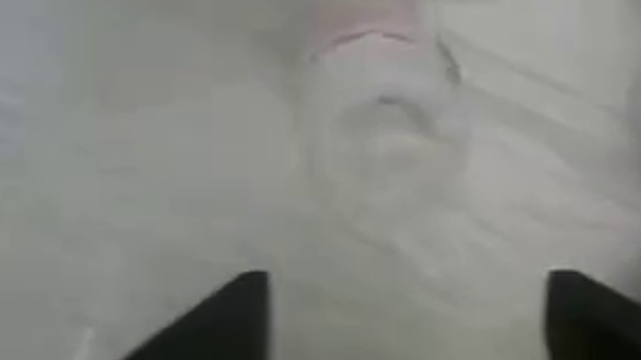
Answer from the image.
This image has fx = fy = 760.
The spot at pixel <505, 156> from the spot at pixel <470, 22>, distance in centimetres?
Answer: 4.0
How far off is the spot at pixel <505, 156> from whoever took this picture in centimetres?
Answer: 21.1
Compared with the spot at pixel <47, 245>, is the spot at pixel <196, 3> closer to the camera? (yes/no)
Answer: Yes.
